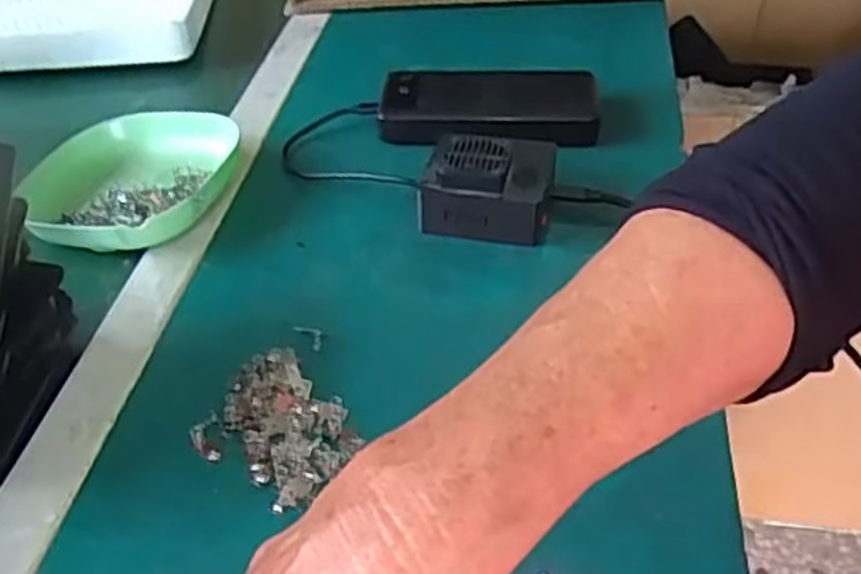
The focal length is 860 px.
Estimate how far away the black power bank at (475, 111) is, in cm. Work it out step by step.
Edges: (377, 109), (598, 109)
Actual span ≈ 16.4 cm
Span in the image = 598 − 377 = 221 px
Depth = focal length × actual span ÷ span in the image = 860 × 16.4 ÷ 221 = 63.8 cm
